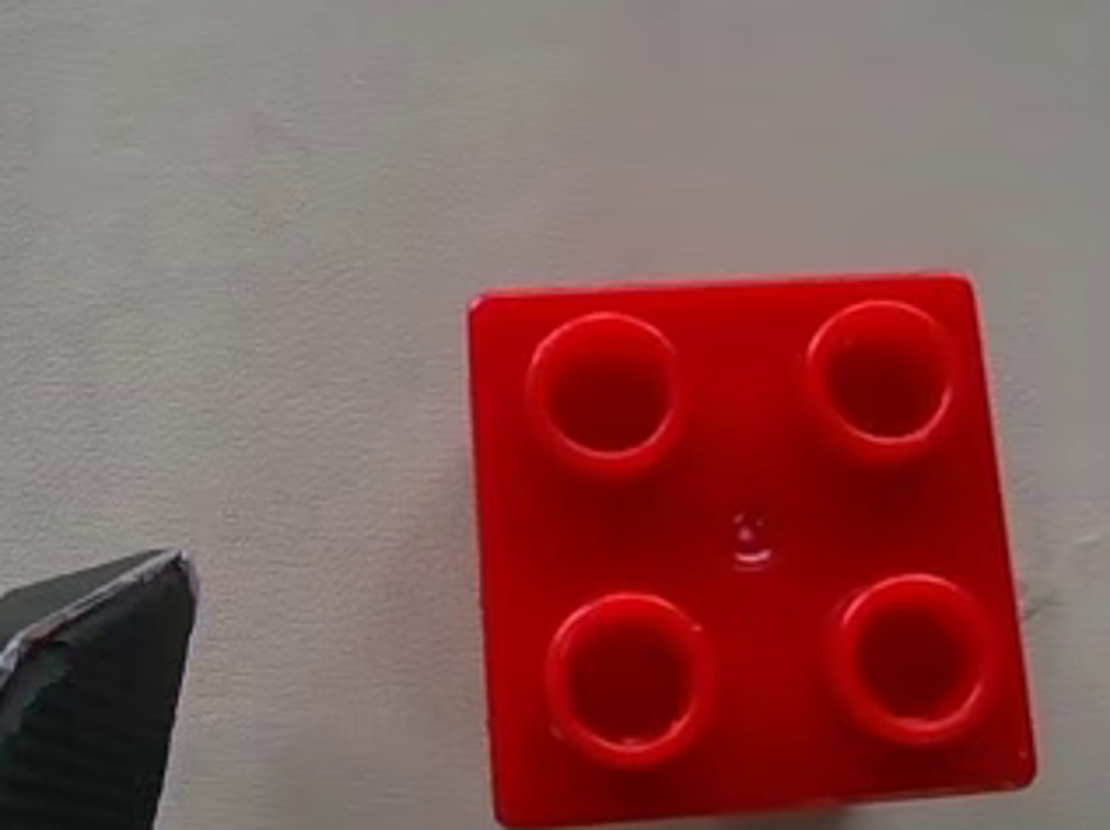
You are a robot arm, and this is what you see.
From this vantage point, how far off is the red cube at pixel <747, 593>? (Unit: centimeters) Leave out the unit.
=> 9.3
